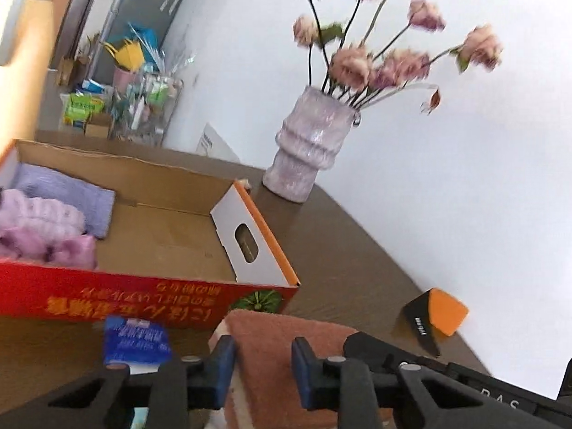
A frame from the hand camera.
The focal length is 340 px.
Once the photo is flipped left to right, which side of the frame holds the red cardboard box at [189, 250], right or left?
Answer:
right
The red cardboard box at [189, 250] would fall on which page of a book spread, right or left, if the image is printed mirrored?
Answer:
right
